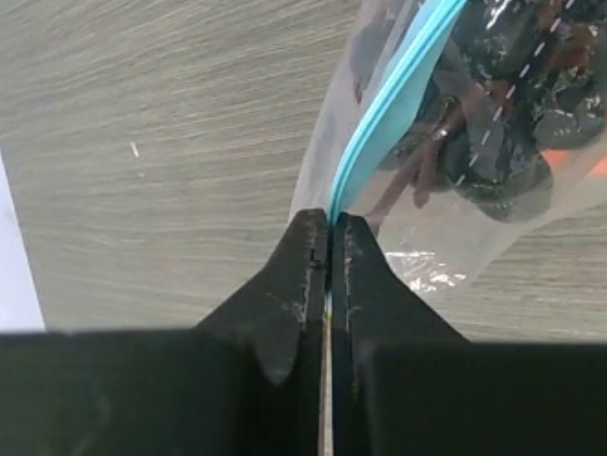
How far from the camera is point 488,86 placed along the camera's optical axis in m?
0.145

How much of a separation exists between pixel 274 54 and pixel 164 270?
0.202 meters

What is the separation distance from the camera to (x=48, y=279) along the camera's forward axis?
26.15 inches

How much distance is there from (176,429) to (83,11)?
0.503m

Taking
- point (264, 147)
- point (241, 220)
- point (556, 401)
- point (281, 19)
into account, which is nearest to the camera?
point (556, 401)

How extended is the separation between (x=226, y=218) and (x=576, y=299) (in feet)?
0.722

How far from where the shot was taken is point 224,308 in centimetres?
9.6

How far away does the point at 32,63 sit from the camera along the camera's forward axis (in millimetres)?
571

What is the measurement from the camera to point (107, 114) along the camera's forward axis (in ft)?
1.656

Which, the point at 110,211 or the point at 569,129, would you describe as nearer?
the point at 569,129

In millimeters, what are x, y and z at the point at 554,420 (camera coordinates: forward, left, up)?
(33, -11, -9)

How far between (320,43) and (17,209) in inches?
17.30

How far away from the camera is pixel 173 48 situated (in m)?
0.425

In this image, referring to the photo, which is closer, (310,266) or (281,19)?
(310,266)

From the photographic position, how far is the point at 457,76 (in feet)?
0.474

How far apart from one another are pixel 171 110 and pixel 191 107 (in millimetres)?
22

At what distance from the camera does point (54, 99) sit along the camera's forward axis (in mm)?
559

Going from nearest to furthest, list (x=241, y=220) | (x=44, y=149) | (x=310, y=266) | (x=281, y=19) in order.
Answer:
(x=310, y=266) < (x=281, y=19) < (x=241, y=220) < (x=44, y=149)

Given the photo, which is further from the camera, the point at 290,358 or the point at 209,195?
the point at 209,195

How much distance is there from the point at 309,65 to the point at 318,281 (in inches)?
10.09

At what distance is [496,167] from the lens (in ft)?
0.505

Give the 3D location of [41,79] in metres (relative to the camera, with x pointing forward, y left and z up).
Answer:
(0.565, 0.205, 0.117)

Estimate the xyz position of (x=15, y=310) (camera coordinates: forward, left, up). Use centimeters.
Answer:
(74.7, 28.7, -8.0)
